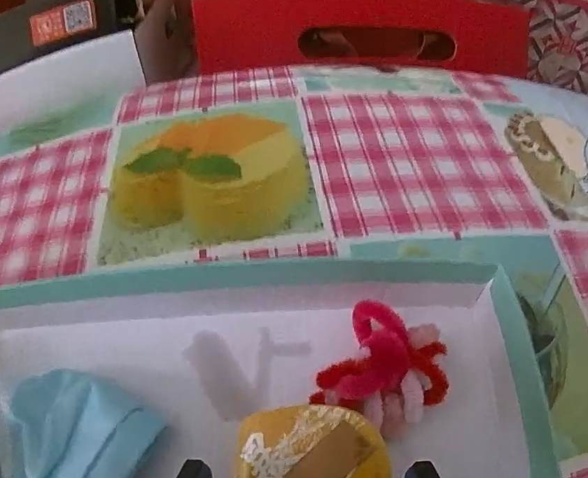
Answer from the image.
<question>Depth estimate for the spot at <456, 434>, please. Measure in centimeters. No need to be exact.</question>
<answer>Approx. 14 centimeters.</answer>
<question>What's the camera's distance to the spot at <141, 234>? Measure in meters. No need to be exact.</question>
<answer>Approx. 0.21 meters.</answer>
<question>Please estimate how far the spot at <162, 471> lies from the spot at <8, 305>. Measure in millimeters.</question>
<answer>Approx. 105 millimeters.</answer>
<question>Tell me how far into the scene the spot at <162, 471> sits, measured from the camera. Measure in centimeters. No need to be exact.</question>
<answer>Approx. 13 centimeters.</answer>
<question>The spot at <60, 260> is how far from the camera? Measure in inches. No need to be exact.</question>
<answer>Approx. 8 inches.</answer>
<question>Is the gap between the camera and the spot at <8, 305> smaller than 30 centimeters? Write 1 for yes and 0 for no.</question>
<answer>1</answer>
